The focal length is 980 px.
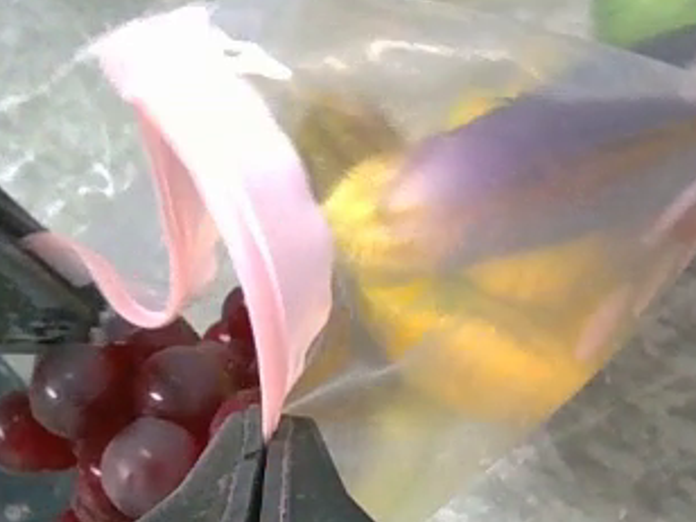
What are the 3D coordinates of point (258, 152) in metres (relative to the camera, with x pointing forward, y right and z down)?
(0.138, -0.013, -0.015)

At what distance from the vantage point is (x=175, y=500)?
0.103 m

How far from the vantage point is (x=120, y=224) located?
559 mm

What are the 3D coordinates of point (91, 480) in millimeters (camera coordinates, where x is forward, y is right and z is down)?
(201, -54, 46)

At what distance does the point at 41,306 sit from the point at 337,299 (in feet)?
0.287

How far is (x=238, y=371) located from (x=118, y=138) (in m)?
0.391

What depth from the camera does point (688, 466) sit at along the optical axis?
41.9 centimetres

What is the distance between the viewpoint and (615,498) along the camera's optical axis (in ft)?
1.400

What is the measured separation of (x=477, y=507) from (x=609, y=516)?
0.191ft

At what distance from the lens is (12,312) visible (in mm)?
202

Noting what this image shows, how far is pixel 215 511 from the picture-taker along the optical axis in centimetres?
9.9

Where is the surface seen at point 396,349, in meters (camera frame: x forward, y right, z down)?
(0.158, 0.008, 0.014)

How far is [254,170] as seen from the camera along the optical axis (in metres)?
0.136

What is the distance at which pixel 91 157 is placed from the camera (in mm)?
579

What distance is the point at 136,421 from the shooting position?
0.201 metres
